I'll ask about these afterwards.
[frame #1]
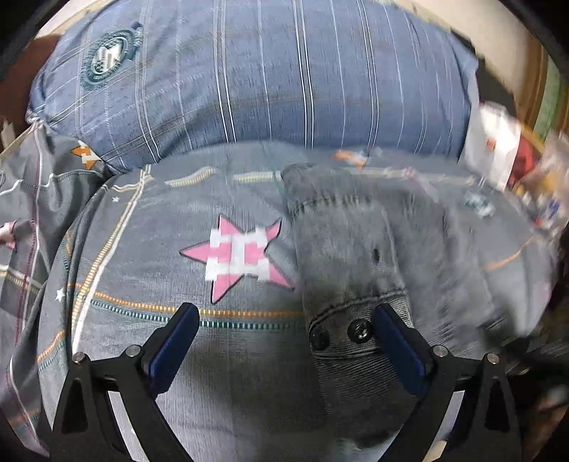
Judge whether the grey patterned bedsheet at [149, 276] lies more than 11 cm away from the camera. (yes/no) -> Yes.
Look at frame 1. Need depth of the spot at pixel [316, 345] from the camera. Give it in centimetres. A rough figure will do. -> 12
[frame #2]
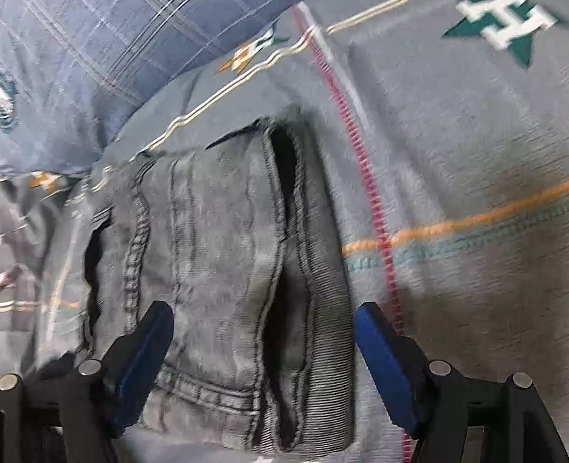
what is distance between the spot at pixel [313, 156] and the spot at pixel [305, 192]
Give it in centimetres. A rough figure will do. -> 3
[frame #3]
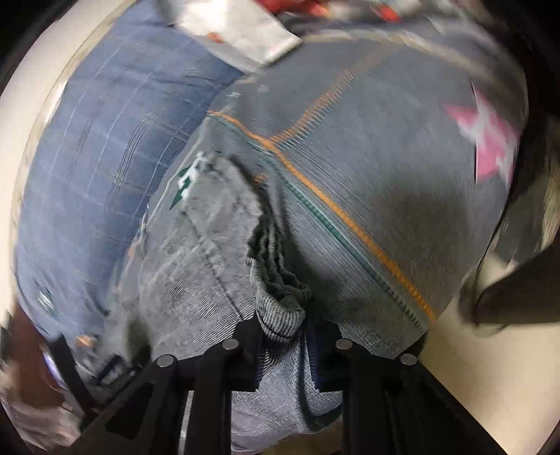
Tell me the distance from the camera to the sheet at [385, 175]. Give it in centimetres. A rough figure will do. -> 14
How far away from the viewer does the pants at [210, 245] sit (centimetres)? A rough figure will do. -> 20
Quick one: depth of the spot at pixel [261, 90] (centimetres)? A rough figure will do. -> 24
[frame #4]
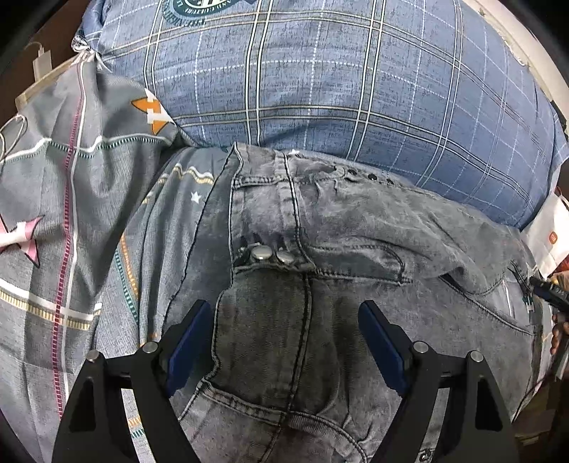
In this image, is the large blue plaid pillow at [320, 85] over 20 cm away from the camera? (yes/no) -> Yes.
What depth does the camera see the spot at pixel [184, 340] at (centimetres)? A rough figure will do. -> 8
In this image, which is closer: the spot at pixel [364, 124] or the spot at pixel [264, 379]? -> spot at pixel [264, 379]
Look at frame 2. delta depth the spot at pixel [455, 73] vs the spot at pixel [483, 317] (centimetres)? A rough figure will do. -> 4
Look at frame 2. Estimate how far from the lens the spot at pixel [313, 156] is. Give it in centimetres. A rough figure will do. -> 20
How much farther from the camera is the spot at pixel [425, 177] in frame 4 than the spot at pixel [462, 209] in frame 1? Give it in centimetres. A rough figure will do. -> 7
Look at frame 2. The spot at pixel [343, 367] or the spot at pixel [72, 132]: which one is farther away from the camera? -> spot at pixel [72, 132]
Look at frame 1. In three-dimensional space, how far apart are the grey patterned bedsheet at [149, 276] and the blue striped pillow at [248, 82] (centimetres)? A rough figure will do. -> 36
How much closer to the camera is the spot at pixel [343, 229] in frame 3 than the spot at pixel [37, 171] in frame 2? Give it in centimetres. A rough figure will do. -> 39
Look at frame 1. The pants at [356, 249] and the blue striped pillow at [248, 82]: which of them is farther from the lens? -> blue striped pillow
